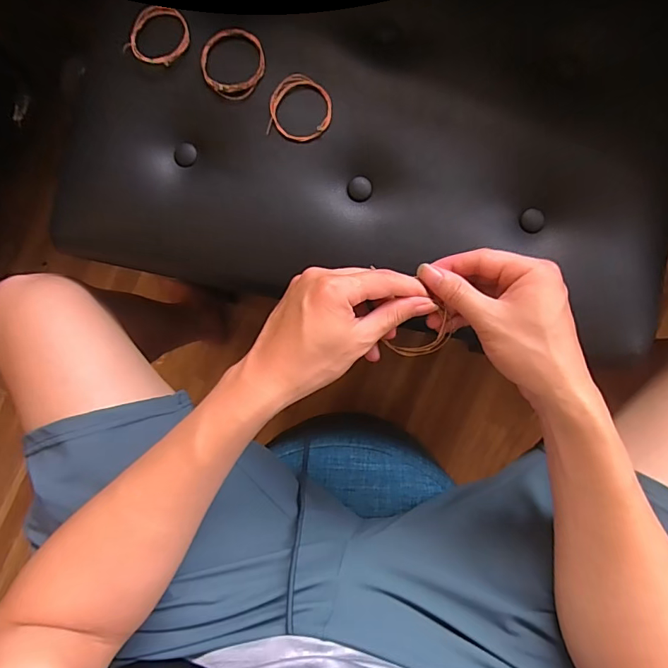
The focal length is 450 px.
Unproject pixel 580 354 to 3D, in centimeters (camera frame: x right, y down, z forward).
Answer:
(17.0, 1.4, 31.1)

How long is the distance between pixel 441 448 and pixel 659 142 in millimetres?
649

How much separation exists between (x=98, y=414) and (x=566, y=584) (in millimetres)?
404

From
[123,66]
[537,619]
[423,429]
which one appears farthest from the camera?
[423,429]

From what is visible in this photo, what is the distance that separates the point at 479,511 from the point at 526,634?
0.328 ft

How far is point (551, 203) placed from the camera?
1.302ft

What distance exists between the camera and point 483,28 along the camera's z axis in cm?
41.0

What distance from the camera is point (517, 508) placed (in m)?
0.414

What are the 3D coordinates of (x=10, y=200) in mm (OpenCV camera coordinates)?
(-654, -269, 913)

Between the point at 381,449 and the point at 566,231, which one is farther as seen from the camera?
the point at 381,449

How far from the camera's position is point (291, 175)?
395mm

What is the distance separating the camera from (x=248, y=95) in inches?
15.51

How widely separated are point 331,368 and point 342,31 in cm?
30.1

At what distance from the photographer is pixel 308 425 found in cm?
80.8

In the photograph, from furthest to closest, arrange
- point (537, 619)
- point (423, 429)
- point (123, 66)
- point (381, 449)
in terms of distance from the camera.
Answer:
point (423, 429) > point (381, 449) > point (123, 66) > point (537, 619)

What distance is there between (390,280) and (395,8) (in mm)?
268

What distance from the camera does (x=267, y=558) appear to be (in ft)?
1.305

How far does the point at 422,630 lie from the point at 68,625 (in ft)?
0.847

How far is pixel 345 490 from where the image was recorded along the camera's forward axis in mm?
506

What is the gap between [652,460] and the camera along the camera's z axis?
37.3cm

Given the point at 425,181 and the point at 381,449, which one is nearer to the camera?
the point at 425,181

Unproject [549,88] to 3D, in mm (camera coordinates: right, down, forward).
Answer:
(191, -218, 400)

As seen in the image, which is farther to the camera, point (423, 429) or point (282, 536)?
point (423, 429)
